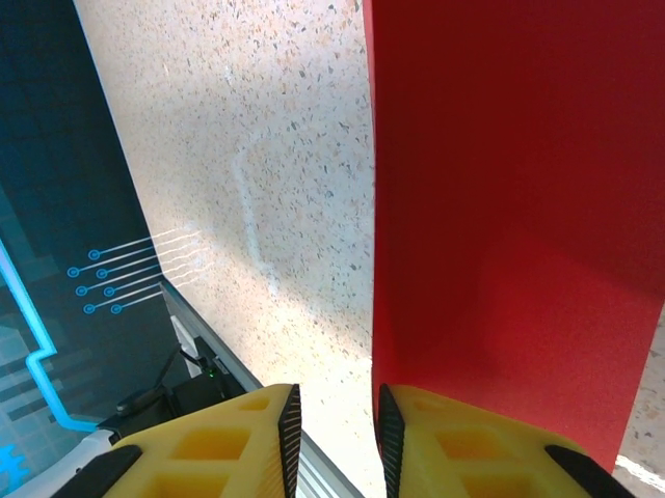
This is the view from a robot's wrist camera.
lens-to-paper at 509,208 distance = 11.7 cm
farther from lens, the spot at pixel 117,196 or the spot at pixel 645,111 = the spot at pixel 117,196
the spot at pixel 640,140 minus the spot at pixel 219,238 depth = -27.2 cm
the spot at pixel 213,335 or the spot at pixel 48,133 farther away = the spot at pixel 48,133
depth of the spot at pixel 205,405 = 49.7 cm
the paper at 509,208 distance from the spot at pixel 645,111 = 3.9 cm
